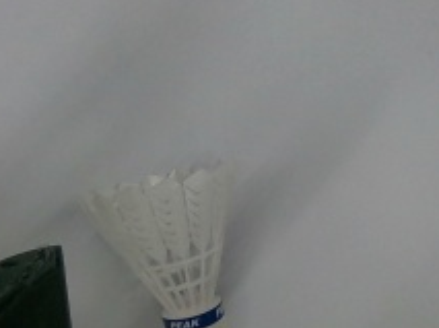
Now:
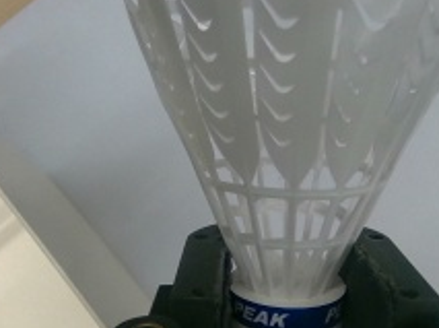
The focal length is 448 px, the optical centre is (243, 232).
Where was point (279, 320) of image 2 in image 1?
moved
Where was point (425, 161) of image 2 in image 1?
[382, 118]
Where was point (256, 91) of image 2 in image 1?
moved
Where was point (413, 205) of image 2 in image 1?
[372, 186]
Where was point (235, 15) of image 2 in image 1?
moved
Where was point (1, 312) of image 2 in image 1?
out of view
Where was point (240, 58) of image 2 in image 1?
moved
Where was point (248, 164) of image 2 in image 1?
moved
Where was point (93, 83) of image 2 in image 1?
out of view
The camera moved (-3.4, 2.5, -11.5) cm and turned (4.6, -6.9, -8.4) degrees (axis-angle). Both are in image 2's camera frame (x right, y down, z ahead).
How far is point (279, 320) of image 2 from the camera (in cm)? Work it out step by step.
Match in image 1: it moved, so can't triangulate
Estimated depth ≈ 8.1 cm
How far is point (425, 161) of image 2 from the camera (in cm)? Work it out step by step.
Match in image 1: (382, 118)
Lens distortion: small
Corrected for the turn = (382, 118) rotated by (-4.6, 6.9, 8.4) degrees = (454, 177)
Shift in x = 454 - 425 = 29 px
Pixels from centre = 454 - 243 = 211 px
Depth = (focal length · move right - pixels from centre · move ahead) / shift = (448 · (-3.4) - 211 · (-11.5)) / 29 = (-1523.2 - (-2426.5)) / 29 = 903.3 / 29 = 31.1 cm
